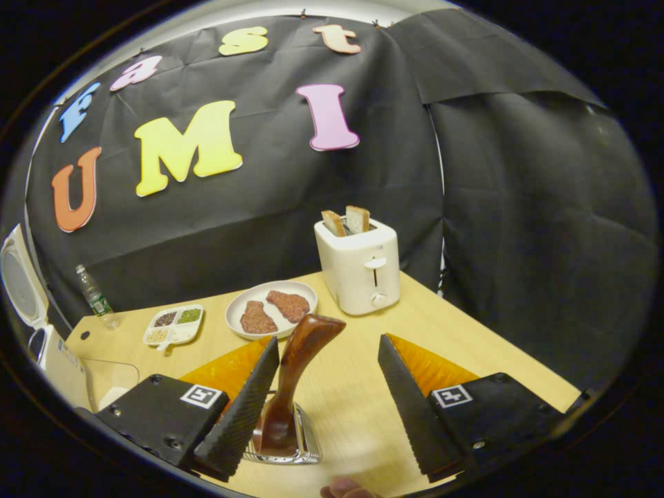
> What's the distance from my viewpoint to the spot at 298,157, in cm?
62.7 centimetres, roughly.
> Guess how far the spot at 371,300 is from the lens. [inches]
Looks like 14.8 inches.
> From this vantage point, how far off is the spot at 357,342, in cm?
Close to 32.9 centimetres.
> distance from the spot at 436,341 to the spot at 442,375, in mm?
roughly 254 millimetres
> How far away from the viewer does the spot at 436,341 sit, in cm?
29.4 centimetres or so.
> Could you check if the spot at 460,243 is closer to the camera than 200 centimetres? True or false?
true
